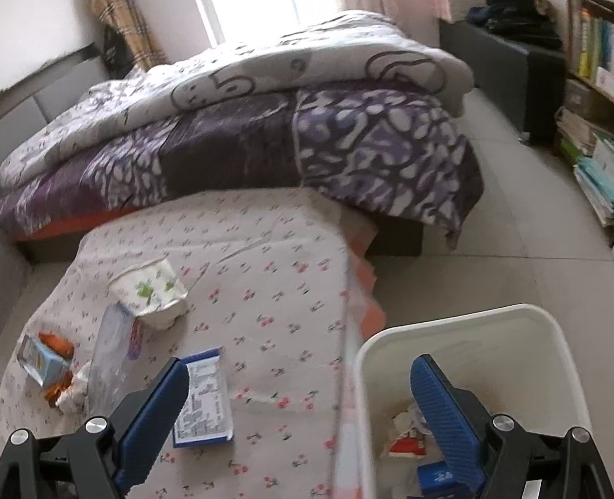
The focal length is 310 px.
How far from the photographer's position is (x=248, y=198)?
0.478 m

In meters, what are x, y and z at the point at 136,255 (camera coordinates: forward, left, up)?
(0.430, 0.266, -0.005)

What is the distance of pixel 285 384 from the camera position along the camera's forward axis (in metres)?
0.261

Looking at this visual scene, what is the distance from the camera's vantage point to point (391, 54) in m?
0.462

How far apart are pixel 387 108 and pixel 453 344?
352 millimetres

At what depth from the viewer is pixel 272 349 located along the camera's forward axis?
28.9 cm

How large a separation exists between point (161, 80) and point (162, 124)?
2.806 feet

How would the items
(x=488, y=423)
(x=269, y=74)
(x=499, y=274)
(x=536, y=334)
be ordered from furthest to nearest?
(x=499, y=274), (x=269, y=74), (x=536, y=334), (x=488, y=423)

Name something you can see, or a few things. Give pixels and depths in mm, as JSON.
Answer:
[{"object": "white plastic bin", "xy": [466, 343], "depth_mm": 290}]

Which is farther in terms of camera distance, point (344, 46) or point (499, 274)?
point (499, 274)

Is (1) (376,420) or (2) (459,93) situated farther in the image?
(2) (459,93)

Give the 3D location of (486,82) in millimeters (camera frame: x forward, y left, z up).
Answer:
(1137, -859, 826)

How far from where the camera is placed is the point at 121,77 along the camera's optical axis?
5.965 feet

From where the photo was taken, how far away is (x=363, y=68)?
19.13 inches

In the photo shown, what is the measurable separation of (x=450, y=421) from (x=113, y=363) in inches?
13.17

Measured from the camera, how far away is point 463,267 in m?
0.625

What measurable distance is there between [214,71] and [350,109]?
0.344 meters

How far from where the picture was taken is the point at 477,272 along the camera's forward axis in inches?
24.00
